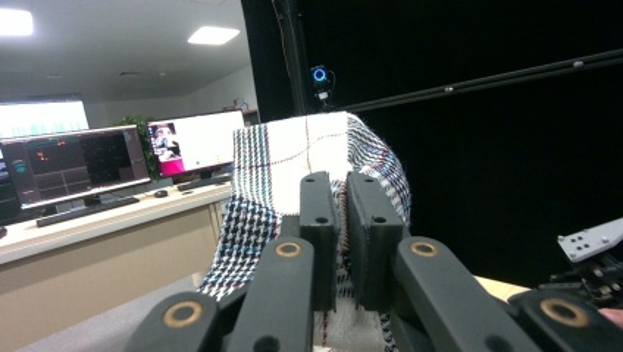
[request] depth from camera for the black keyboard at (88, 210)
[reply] about 1633mm
